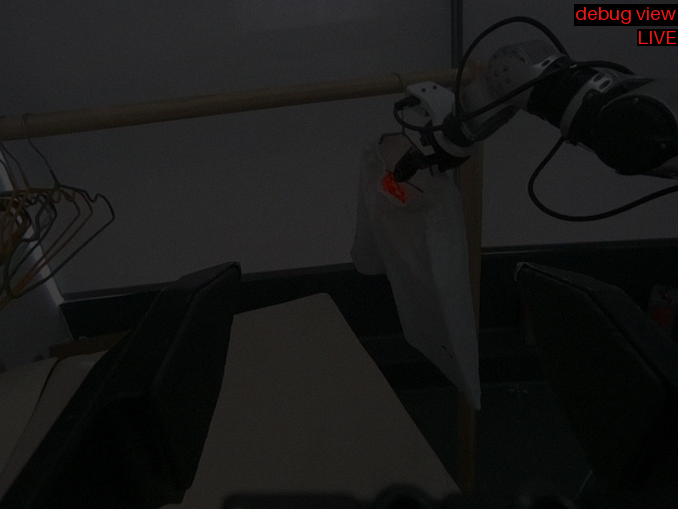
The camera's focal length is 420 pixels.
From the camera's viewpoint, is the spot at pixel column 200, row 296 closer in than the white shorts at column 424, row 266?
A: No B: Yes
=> B
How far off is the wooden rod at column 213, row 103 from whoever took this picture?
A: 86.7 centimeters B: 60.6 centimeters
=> B
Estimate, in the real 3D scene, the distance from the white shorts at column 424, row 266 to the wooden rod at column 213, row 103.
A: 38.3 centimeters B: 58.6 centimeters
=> A
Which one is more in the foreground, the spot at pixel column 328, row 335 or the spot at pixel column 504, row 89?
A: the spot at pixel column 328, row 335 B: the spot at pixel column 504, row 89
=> B
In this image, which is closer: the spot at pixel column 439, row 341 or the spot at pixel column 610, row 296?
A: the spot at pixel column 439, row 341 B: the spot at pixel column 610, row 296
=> B
